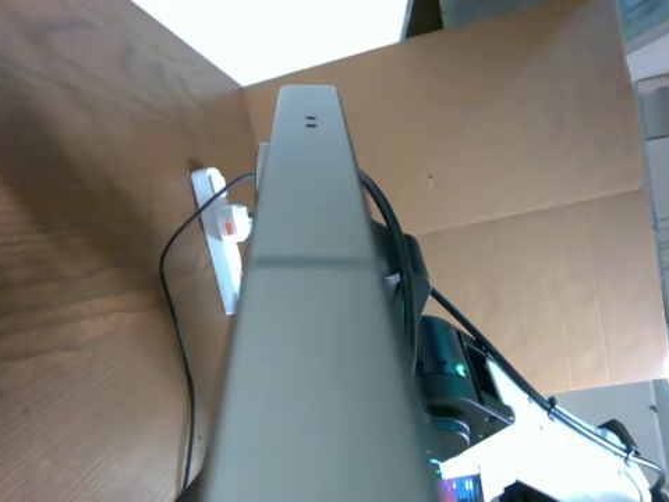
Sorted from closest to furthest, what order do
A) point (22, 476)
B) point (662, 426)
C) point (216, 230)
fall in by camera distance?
point (22, 476) < point (216, 230) < point (662, 426)

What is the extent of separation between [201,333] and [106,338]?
192 mm

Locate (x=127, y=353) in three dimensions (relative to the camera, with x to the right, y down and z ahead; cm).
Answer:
(-18.2, 9.0, 38.5)

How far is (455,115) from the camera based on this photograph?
38.97 inches

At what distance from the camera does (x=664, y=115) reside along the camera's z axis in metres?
3.11

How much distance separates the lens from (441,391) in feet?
0.88

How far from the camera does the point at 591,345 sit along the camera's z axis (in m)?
1.02

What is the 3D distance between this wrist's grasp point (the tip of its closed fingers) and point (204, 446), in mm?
459

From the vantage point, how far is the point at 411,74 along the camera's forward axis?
99.2 centimetres

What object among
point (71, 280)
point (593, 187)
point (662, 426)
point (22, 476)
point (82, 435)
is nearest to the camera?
point (22, 476)

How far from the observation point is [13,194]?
11.46 inches

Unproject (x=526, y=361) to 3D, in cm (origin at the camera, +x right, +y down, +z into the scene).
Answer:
(42.9, 24.9, 104.1)

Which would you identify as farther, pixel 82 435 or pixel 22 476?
pixel 82 435

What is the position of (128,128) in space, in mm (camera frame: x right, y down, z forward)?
(-219, -130, 469)

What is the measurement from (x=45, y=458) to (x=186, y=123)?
0.48 metres

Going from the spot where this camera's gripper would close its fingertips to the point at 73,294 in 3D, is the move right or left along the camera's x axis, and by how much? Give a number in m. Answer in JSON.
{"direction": "left", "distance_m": 0.192}

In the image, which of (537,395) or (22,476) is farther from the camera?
(537,395)

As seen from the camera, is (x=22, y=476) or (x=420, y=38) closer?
(x=22, y=476)

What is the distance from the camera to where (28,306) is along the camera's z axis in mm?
286

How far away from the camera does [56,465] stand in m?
0.28

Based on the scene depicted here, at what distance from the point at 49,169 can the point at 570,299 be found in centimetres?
101.3

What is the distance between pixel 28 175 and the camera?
309 millimetres

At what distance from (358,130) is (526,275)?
488mm

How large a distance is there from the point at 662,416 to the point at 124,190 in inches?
171.68

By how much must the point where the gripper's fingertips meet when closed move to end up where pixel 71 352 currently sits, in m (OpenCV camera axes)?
(-0.185, 0.040, 0.222)

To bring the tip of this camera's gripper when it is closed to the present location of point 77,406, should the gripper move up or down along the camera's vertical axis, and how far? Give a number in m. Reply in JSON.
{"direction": "down", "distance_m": 0.078}

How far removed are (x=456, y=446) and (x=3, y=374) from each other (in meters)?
0.28
